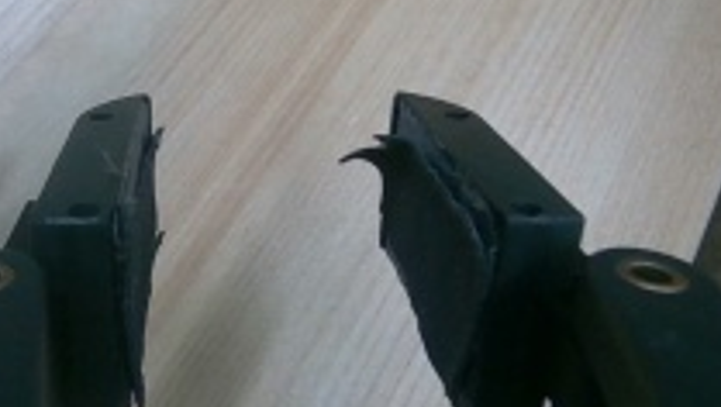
Q: Quick one: depth of the point at [198, 277]? Measure in cm.
A: 13.7 centimetres
Q: How far are the point at [198, 277] and the point at [236, 194] from each other? Measure in cm.
A: 1.8 centimetres
Q: From where the camera stands, is the point at [91, 381] or the point at [236, 194] closer?
A: the point at [91, 381]
Q: How far is the point at [84, 374] from where the picture was taken? Measure in cm.
A: 7.9 centimetres
Q: What's the spatial distance between the point at [91, 381] and the point at [546, 243]? Measure in cm.
A: 5.0 centimetres
Q: Taking the point at [546, 243] as the closer one, how much farther is the point at [646, 98]? Measure in cm.
A: 10.0 centimetres
